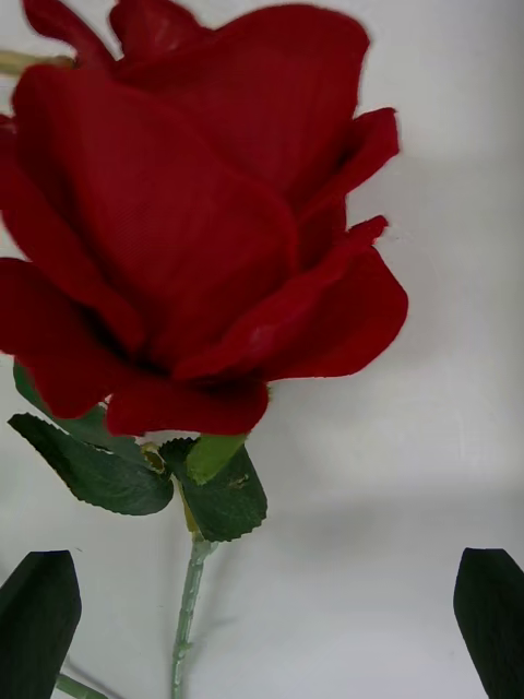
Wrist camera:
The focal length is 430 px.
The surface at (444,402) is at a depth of 0.128 metres.
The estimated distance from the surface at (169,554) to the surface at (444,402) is 0.120 metres.
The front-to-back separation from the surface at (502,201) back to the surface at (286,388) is 0.029 metres.
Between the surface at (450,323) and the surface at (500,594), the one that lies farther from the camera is the surface at (450,323).
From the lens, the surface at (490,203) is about 0.106 metres away.
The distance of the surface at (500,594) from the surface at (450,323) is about 0.067 metres.
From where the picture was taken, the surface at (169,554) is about 0.170 metres away.
